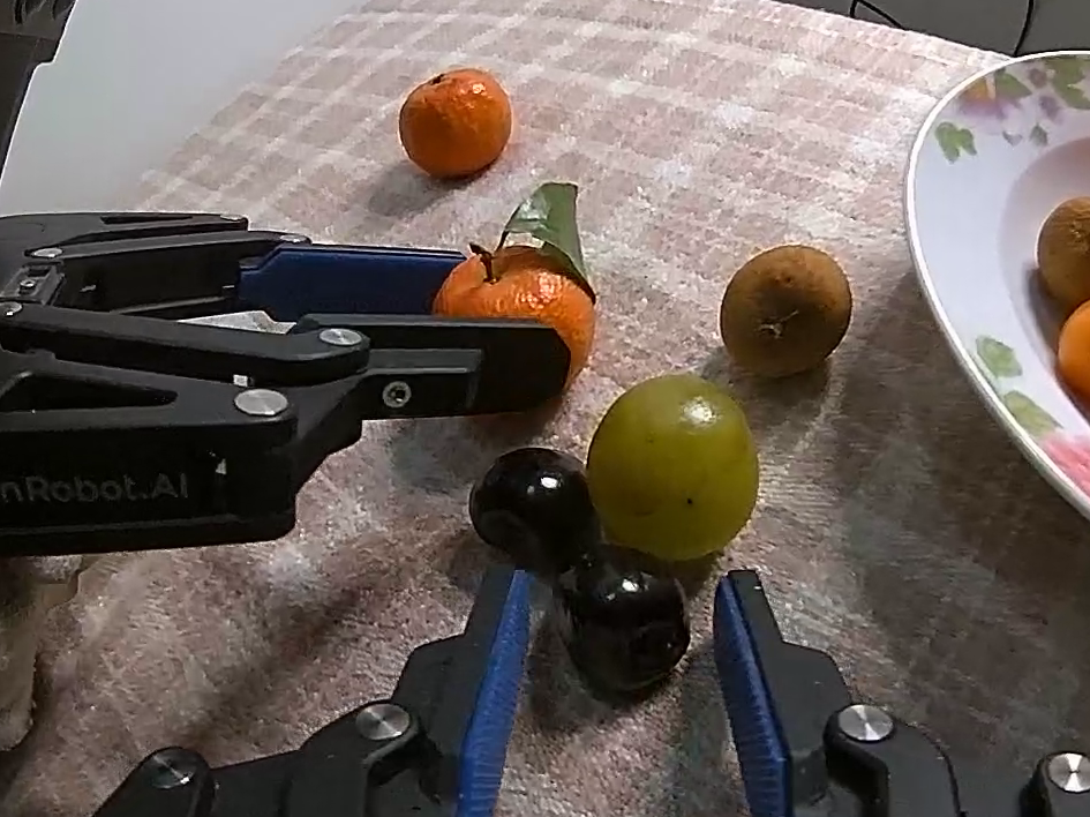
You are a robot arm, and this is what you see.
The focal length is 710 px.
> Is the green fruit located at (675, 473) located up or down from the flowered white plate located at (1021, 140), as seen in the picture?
down
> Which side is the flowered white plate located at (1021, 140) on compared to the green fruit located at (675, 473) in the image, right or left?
right
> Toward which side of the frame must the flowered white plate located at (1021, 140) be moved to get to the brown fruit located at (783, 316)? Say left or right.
left
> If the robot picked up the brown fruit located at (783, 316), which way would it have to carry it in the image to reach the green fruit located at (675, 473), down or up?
down
